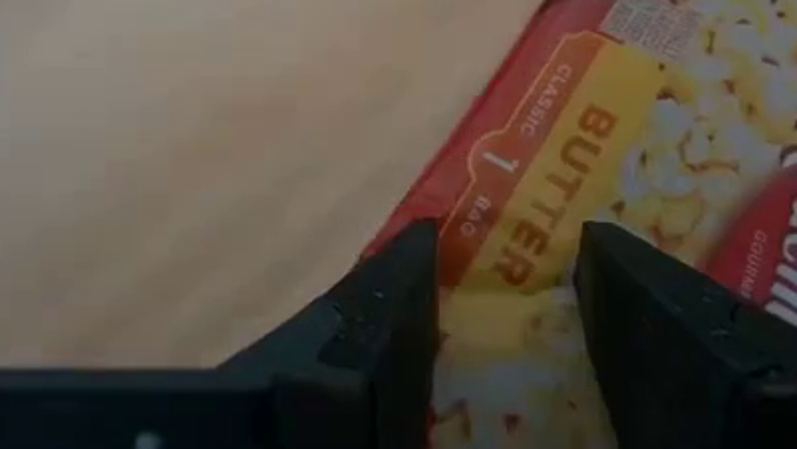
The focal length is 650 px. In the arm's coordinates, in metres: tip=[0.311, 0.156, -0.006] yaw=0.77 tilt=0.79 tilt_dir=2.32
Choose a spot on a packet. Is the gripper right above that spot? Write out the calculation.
Packet: pixel (788, 96)
Where the gripper would land: (519, 252)
Error right in the image ≈ 0.045 m
Error up in the image ≈ 0.023 m
Image right, in the arm's axes = (cos(yaw), sin(yaw)) = (cos(0.77), sin(0.77)) = (0.718, 0.696)
Image up, in the arm's axes = (-sin(yaw), cos(yaw)) = (-0.696, 0.718)
Move = error right · image right + error up · image up = 0.045 · (0.718, 0.696) + 0.023 · (-0.696, 0.718) = (0.016, 0.048) m
Goal = tip + move = (0.311, 0.156) + (0.016, 0.048) = (0.327, 0.204) m
Distance to move = √(0.016² + 0.048²) = 0.051 m
Lined up (within 0.02 m)? 0.051 ≥ 0.02, so no
